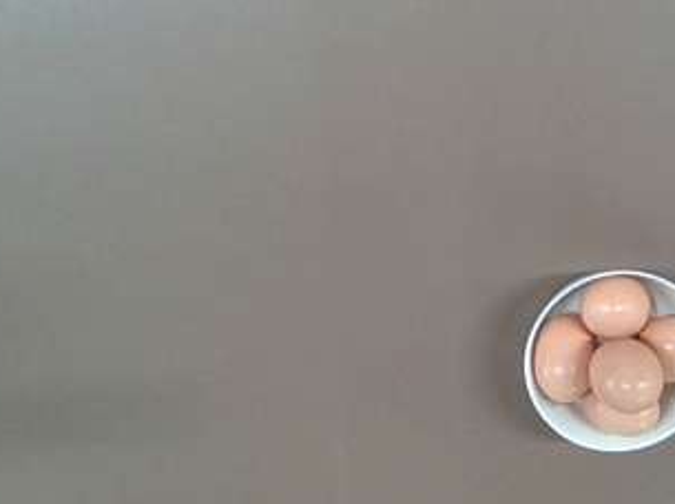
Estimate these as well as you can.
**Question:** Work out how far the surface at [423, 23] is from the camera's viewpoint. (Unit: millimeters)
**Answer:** About 524 millimeters from the camera.

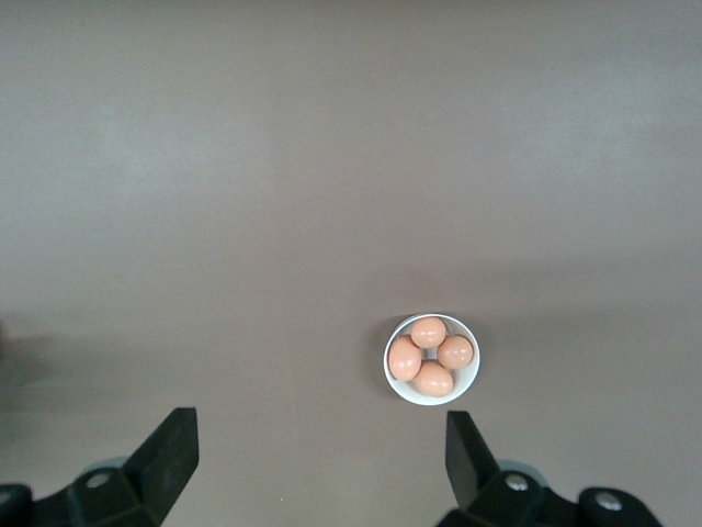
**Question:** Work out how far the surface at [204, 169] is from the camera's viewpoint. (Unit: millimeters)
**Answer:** About 524 millimeters from the camera.

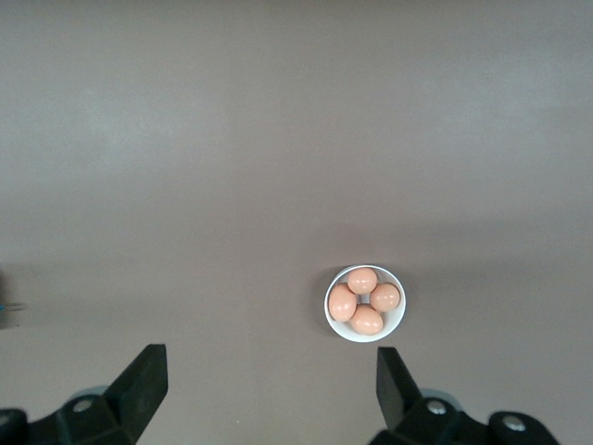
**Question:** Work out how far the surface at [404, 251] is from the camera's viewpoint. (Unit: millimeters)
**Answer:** About 554 millimeters from the camera.

